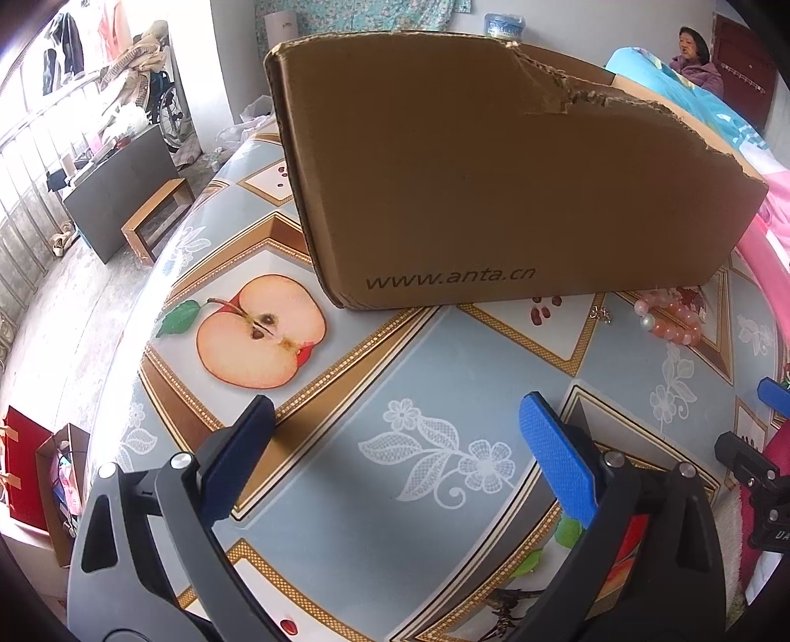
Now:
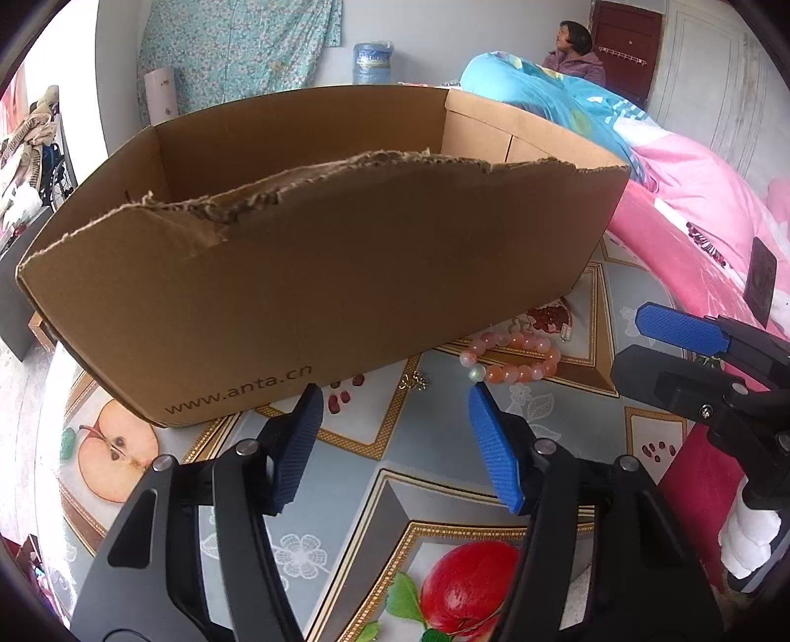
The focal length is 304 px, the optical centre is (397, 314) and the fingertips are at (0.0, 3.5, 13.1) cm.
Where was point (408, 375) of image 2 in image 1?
[597, 307]
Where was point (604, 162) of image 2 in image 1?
[754, 174]
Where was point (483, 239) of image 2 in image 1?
[687, 205]
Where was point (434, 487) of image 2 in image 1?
[615, 414]
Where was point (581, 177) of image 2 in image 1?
[743, 180]
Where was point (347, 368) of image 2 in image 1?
[555, 285]
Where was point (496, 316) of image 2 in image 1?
[661, 282]
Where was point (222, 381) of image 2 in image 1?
[457, 260]
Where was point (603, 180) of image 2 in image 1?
[752, 190]
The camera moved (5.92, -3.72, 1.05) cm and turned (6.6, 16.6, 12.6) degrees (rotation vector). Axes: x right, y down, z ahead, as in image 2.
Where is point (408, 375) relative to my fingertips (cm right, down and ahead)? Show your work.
Match in image 1: (597, 307)
Lens distortion: too large to triangulate
Depth ≈ 15.9 cm
Right of the camera = (x - centre x) · depth / focal length = (408 - 397) · 15.9 / 304 = 0.6 cm
Down from the camera = (y - centre y) · depth / focal length = (375 - 314) · 15.9 / 304 = 3.2 cm
Offset = (right, down, depth) - fingertips = (0.6, 3.2, 15.9) - (0.0, 3.5, 13.1) = (0.6, -0.3, 2.8) cm
Would the fingertips close on that exact spot? no
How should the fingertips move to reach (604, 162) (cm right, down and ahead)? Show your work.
Match in image 1: (754, 174)
Lens distortion: too large to triangulate
Depth ≈ 15.0 cm
Right of the camera ≈ 14.0 cm
Down from the camera ≈ -10.3 cm
Offset = (right, down, depth) - fingertips = (14.0, -10.3, 15.0) - (0.0, 3.5, 13.1) = (14.0, -13.8, 1.9) cm
Would the fingertips close on that exact spot? no
